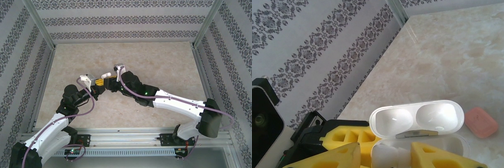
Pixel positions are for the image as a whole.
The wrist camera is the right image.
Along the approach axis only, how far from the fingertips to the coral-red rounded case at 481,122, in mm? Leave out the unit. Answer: 181
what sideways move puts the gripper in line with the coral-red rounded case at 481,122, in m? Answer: right by 0.18
